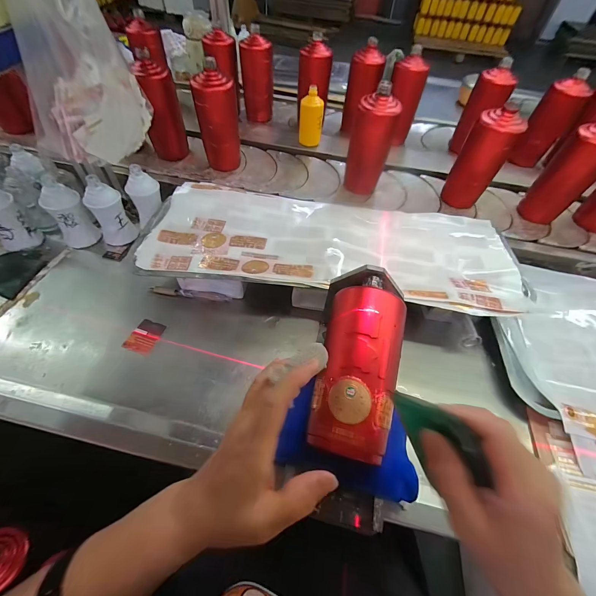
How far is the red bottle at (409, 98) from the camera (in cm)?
69.0
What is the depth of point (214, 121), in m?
0.558
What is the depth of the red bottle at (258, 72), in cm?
74.8
